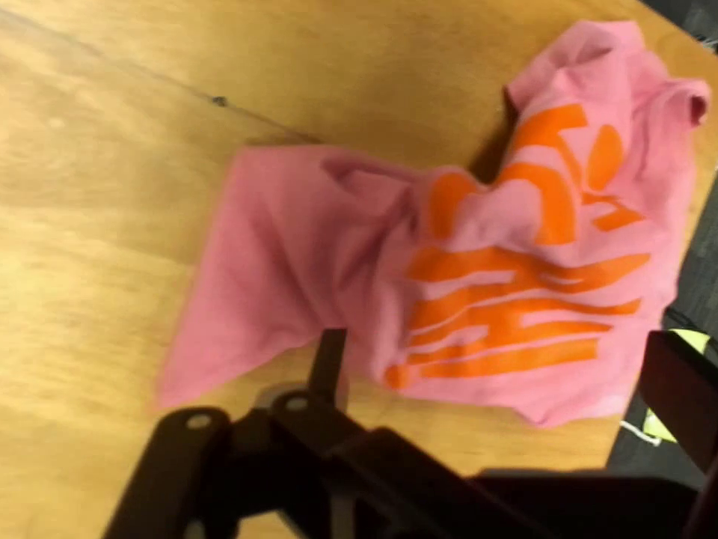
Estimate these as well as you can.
The point at (701, 183) further away than the point at (34, 203)? Answer yes or no.
yes

Could you estimate how far the point at (40, 406) is from the camera?
25.1 centimetres

What's the distance between the point at (352, 353) and the point at (344, 277)?
3.7 centimetres

Camera-to-point at (352, 353) range?
24.8 centimetres

